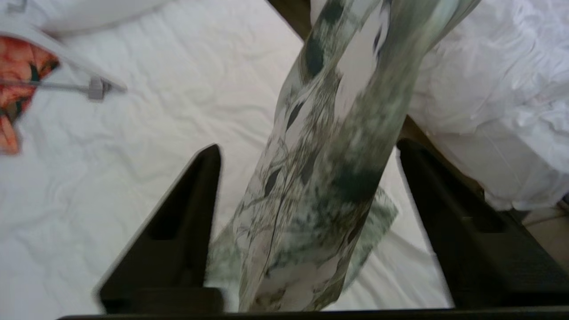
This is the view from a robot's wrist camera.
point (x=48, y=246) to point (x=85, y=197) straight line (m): 0.095
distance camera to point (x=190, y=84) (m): 0.694
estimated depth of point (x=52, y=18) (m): 0.626
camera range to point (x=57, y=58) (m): 0.654
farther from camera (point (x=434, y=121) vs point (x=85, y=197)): point (x=434, y=121)
